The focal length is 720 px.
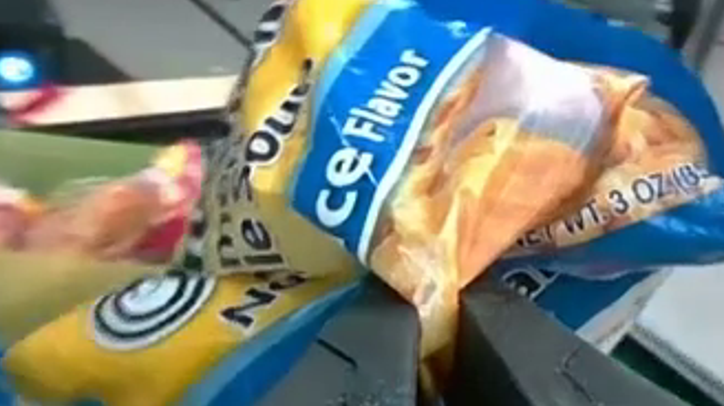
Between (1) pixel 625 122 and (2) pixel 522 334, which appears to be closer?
(2) pixel 522 334

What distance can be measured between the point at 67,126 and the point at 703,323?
74.18 inches

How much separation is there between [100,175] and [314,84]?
0.379 m

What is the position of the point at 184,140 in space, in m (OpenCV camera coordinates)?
(-0.151, -0.054, 0.618)

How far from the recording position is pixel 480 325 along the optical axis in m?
0.081

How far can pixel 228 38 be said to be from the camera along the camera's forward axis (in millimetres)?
3358

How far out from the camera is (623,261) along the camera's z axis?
10.6 cm

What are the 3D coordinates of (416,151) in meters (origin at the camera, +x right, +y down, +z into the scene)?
(0.007, -0.007, 0.099)

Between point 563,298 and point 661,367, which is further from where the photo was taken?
point 661,367

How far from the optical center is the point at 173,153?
429mm

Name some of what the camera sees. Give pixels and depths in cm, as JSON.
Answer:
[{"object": "blue packet", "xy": [442, 153], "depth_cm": 10.0}]

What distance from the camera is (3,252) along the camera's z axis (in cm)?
34.4

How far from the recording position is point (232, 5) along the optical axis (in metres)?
3.761

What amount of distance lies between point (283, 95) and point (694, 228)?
65 millimetres

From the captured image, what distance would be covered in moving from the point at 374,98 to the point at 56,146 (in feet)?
1.303

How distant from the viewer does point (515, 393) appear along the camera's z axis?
68 mm

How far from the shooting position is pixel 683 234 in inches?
4.12

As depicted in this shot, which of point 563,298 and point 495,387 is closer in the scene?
point 495,387
